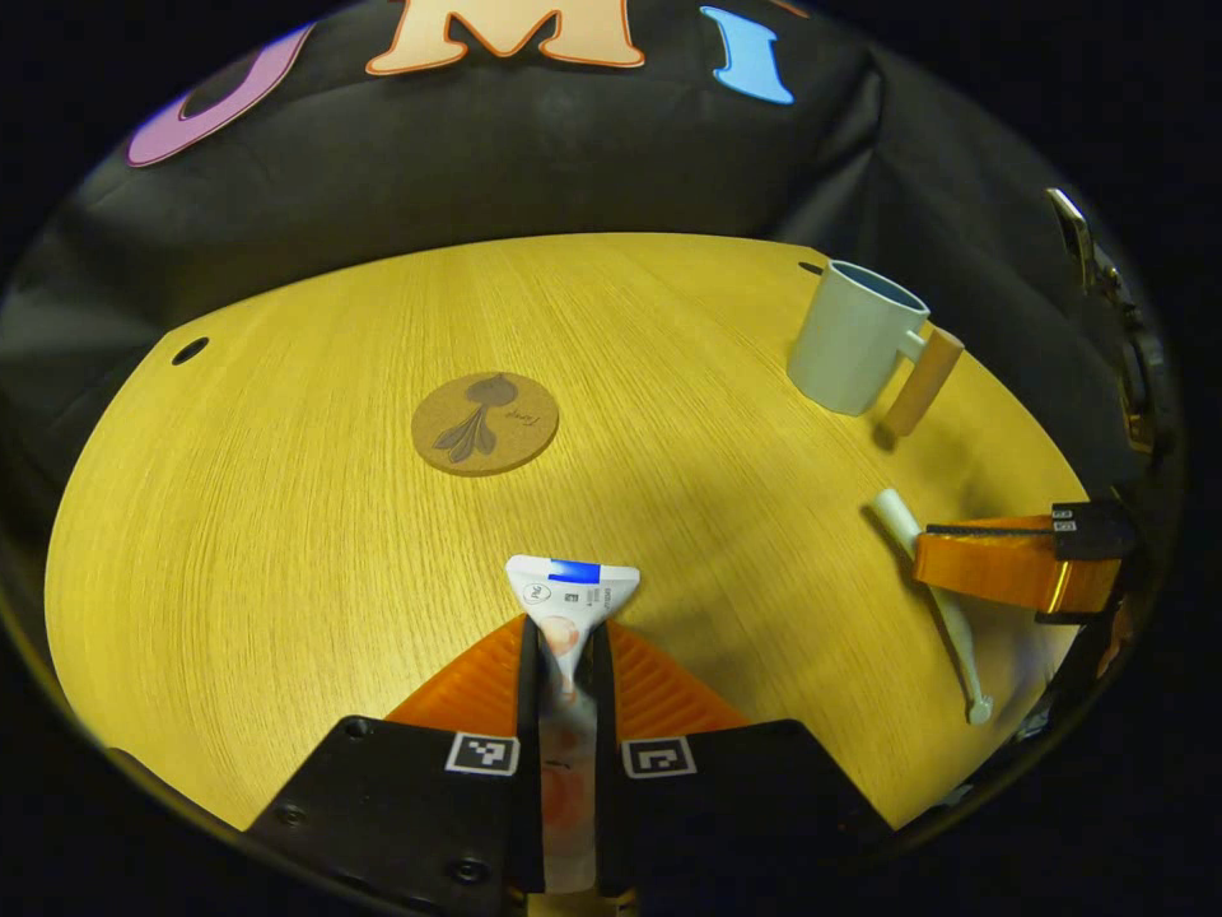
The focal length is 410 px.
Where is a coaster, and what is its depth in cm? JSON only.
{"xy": [485, 422], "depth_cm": 21.9}
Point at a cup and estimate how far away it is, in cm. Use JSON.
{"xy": [863, 320], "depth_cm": 17.6}
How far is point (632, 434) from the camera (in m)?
0.218
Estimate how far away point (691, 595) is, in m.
0.156
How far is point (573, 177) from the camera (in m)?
0.399
